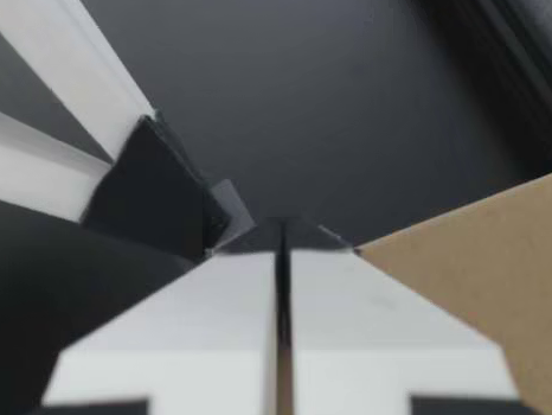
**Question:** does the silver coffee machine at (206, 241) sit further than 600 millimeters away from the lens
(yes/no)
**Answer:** no silver coffee machine in this image

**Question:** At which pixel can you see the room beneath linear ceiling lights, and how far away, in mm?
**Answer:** no room beneath linear ceiling lights in this image

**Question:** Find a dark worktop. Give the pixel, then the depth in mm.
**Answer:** (290, 57), 330 millimeters

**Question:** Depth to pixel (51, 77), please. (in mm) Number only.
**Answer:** 123

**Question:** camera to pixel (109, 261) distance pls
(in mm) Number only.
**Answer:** 279

